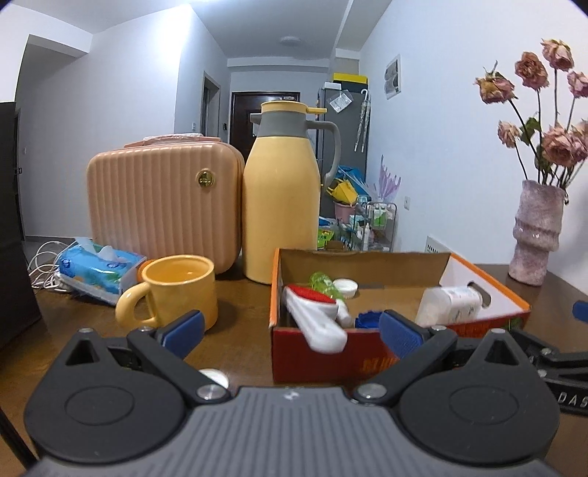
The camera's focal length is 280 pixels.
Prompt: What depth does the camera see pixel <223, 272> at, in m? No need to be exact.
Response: 0.51 m.

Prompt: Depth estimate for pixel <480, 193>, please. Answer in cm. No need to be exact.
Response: 99 cm.

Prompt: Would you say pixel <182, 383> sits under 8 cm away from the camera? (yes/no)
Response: Yes.

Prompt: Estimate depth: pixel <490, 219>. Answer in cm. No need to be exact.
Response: 91 cm.

